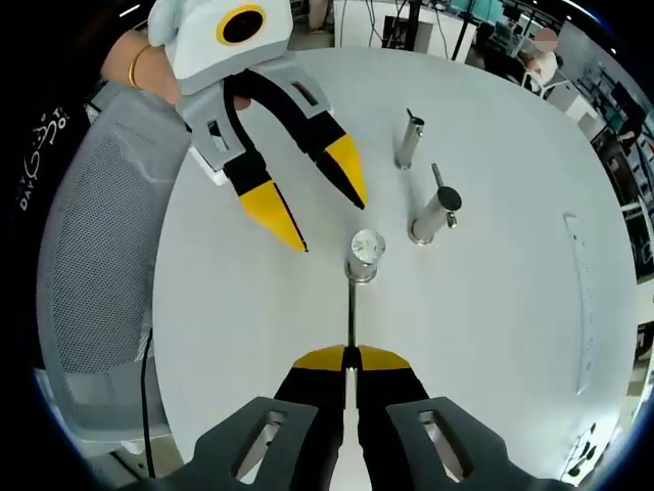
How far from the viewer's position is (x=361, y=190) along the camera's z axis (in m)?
0.137

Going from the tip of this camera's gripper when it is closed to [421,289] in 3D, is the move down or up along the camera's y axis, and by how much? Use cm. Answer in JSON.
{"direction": "up", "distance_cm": 2.8}

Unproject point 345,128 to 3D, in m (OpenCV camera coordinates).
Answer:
(0.007, -0.146, 0.231)

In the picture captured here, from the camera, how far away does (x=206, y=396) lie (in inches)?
5.71

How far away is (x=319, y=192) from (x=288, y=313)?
114 mm

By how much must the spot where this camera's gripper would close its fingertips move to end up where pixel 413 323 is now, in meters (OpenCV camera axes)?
(0.057, -0.001, 0.041)

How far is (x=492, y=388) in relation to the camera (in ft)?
0.465

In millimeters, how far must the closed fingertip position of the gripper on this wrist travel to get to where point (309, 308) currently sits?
57

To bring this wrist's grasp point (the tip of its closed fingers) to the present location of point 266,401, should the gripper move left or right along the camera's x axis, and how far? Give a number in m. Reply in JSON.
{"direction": "left", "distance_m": 0.028}

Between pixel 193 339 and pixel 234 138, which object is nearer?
pixel 234 138

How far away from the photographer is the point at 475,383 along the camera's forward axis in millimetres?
146

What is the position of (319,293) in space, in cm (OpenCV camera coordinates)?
(-1.7, 3.5, 17.6)

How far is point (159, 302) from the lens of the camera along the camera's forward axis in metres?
0.172

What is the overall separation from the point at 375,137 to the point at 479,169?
0.442 ft

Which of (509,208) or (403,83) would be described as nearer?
(509,208)

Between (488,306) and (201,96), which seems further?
(488,306)

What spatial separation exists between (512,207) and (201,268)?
1.157 feet

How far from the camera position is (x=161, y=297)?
0.570 ft

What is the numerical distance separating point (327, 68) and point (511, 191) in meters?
0.357

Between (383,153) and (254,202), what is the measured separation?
6.47 inches

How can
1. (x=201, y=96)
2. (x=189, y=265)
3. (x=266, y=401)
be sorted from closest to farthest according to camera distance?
(x=266, y=401)
(x=201, y=96)
(x=189, y=265)

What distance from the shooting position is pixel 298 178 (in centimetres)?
20.9

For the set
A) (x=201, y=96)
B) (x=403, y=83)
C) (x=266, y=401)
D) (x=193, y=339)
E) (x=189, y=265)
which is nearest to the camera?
(x=266, y=401)

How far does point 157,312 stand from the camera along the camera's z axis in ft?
0.553

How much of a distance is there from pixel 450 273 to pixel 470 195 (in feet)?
0.310

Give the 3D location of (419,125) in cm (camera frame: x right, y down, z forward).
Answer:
(6.7, -10.5, 15.2)

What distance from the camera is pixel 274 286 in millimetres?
177
